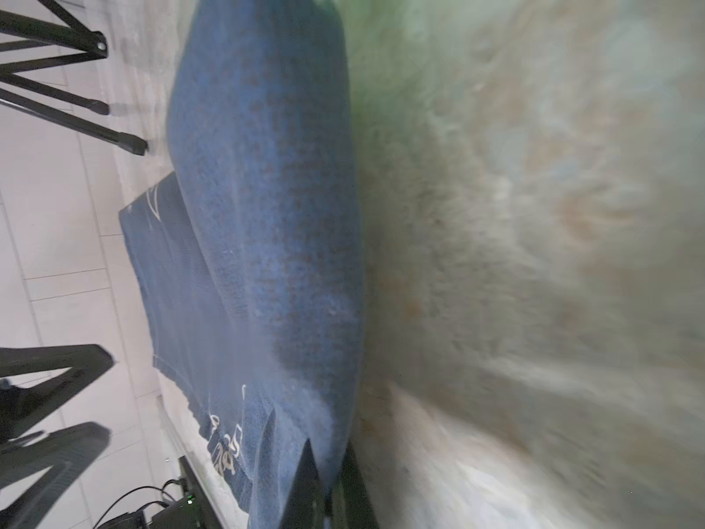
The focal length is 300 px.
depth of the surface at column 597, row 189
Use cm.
approximately 6.6 cm

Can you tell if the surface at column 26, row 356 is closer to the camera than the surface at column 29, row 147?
yes

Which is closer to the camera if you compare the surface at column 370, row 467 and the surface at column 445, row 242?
the surface at column 445, row 242

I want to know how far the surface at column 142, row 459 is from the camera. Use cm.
approximately 63.0 cm

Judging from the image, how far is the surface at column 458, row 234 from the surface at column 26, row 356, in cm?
approximately 22.9 cm

